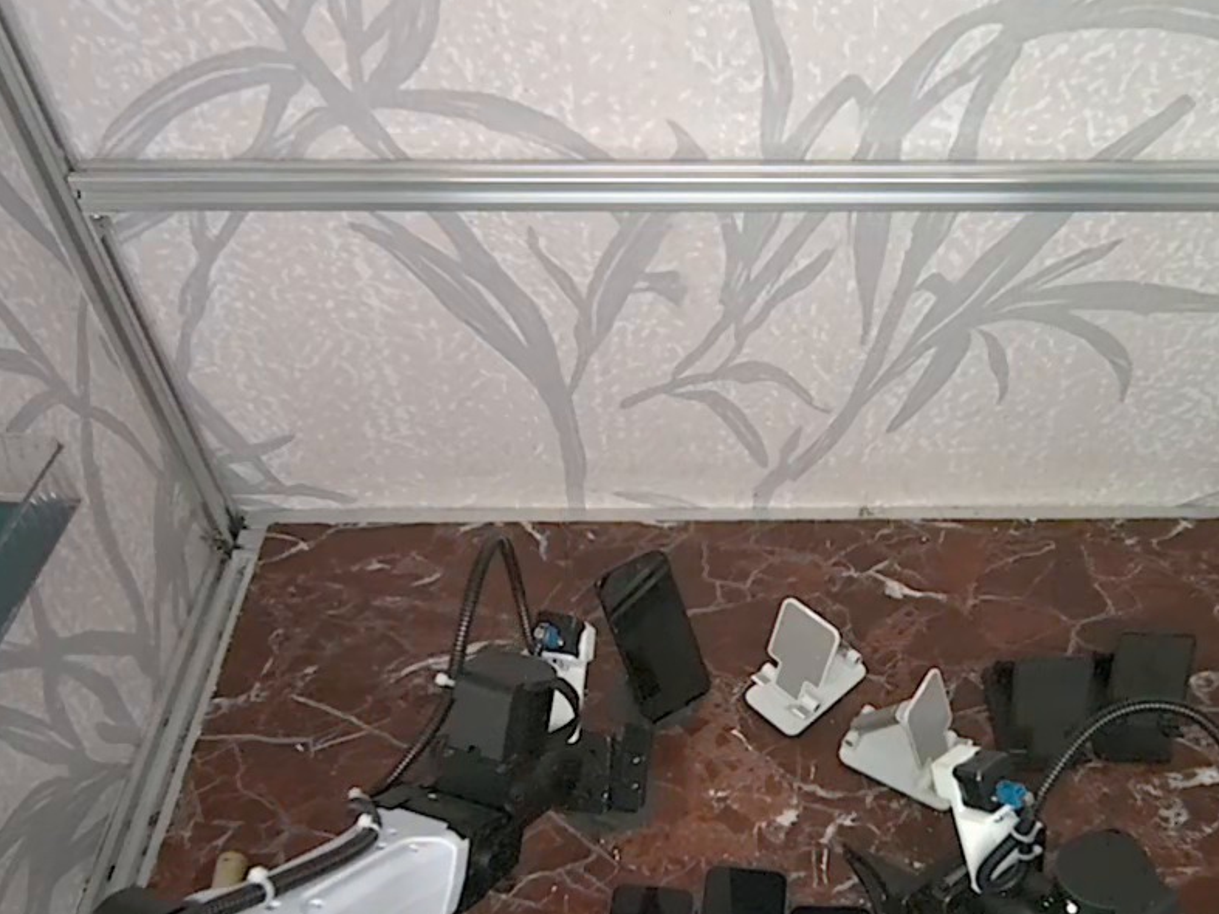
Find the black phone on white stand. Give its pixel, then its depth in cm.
(742, 903), 96.4 cm
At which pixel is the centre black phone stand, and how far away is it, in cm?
(1038, 705), 100.5 cm
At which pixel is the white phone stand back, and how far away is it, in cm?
(809, 670), 103.6 cm
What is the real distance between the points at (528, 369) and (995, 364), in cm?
47.1
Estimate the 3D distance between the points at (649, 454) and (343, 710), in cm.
41.5
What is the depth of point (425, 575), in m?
1.202
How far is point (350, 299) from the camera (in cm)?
108.3
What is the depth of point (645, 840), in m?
1.004
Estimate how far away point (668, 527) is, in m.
1.246
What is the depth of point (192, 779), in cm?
104.4
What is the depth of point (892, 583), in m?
1.194
